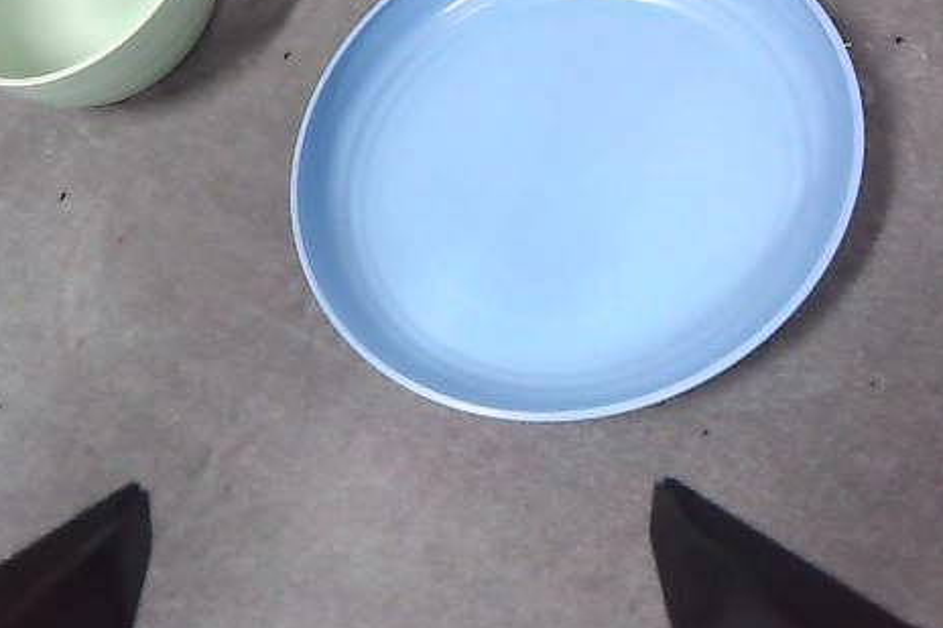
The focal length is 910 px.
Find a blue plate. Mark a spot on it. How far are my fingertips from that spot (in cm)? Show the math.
Where the fingertips would meet: at (405, 511), depth ≈ 12.3 cm
Blue plate: at (578, 163), depth ≈ 34.5 cm
Forward = object depth - fingertip depth = 34.5 - 12.3 = 22.2 cm
Right of the fingertips ≈ 6.7 cm
Down from the fingertips ≈ -7.8 cm
Total distance = √(forward² + right² + down²) = √(22.2² + 6.7² + (-7.8)²) = 24.5 cm
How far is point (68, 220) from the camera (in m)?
0.418
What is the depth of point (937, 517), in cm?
27.2
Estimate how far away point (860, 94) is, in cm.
29.7
